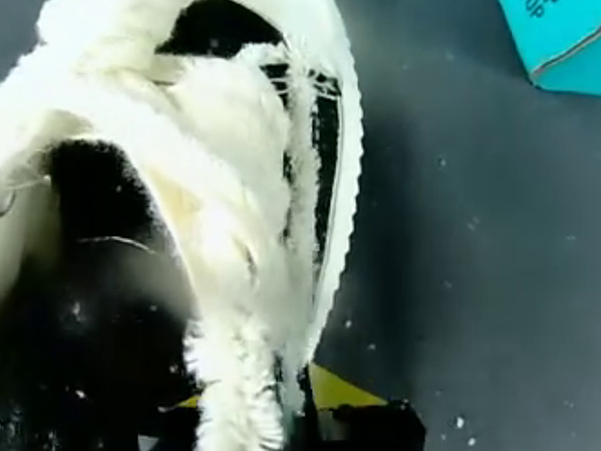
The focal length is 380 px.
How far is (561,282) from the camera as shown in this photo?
133mm

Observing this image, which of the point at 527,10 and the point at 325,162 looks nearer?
the point at 325,162

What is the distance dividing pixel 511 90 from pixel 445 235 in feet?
0.231

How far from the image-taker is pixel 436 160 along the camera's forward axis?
134 mm

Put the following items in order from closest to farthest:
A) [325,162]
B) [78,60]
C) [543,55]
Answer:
1. [78,60]
2. [325,162]
3. [543,55]

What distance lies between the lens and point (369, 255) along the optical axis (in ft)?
0.430

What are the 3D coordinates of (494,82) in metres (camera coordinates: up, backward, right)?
(0.059, -0.137, 0.081)

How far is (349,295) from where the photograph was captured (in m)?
0.130

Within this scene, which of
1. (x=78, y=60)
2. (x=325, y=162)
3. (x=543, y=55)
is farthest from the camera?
(x=543, y=55)

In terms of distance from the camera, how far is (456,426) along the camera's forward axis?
0.420ft

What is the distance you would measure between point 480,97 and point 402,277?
7.9cm

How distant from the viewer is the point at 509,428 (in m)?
0.129

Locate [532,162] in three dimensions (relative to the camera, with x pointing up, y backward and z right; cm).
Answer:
(2.6, -13.5, 9.5)

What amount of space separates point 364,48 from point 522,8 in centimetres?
7.3

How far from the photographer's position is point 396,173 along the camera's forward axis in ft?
0.437

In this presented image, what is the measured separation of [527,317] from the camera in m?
0.131

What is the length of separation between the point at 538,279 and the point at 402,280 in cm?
6.0

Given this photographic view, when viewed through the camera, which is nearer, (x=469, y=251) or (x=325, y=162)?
(x=325, y=162)

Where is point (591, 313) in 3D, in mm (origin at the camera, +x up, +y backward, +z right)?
(-38, -132, 131)

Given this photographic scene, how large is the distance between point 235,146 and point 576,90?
0.533 ft

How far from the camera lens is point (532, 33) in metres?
0.121

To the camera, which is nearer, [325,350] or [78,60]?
[78,60]
